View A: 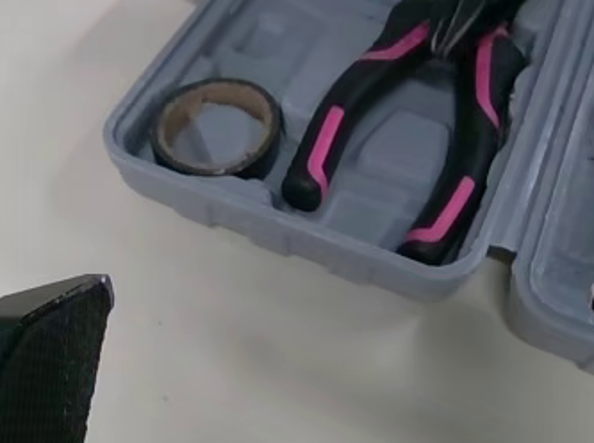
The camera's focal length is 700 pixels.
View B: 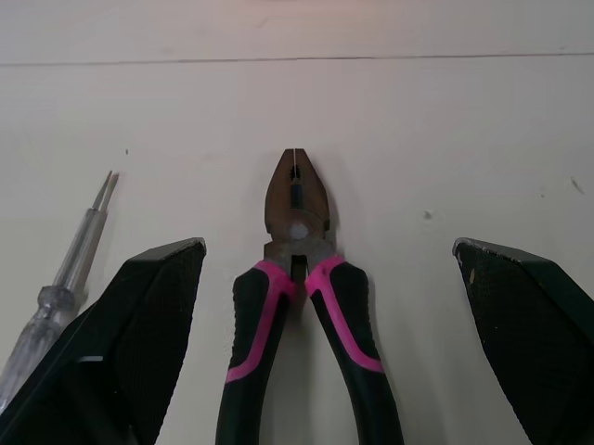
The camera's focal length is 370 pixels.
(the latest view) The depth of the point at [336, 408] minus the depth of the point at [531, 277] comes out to 0.055 meters.
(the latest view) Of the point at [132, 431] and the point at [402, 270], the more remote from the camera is the point at [402, 270].
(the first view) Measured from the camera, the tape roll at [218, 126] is 0.238 meters away.
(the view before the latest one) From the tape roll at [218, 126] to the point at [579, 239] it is 0.120 meters.
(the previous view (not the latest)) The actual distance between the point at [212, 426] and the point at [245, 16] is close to 0.157 meters.
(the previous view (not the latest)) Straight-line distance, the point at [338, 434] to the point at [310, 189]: 0.072 meters.
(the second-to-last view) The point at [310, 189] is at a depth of 0.212 meters.
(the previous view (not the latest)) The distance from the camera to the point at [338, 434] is 0.184 meters.
